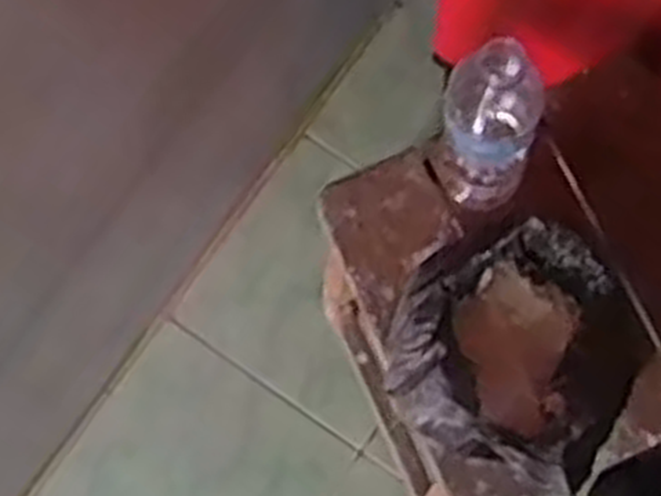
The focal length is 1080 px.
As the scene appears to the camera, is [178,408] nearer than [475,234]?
No

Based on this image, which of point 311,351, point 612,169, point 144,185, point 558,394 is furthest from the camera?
point 311,351

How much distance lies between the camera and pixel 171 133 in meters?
1.229

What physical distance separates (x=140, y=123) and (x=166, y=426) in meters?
0.399

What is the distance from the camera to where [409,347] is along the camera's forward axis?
0.779 metres

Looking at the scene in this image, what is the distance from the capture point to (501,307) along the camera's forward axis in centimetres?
81.5

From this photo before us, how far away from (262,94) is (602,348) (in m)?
0.603

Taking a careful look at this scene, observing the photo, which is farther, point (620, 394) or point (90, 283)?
point (90, 283)

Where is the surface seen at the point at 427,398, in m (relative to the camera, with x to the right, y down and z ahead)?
(0.069, 0.107, 0.770)

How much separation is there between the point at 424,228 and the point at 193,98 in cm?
44.3

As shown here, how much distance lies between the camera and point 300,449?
4.433 feet

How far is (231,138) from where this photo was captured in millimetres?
1278

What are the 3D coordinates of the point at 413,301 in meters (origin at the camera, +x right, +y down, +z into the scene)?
(0.063, 0.041, 0.821)

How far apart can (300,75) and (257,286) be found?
298 mm

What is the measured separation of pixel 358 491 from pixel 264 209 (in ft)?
1.233

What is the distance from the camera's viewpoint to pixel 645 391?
2.654 feet

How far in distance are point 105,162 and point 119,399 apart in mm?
336

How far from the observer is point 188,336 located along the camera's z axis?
1.379m

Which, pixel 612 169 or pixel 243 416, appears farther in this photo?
pixel 243 416

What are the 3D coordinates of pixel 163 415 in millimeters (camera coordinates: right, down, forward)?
(-210, 210, 1368)

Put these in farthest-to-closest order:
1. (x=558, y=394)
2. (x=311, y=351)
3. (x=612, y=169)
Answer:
(x=311, y=351) > (x=612, y=169) > (x=558, y=394)

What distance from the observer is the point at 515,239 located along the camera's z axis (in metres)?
0.781

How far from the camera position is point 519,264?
0.796 meters
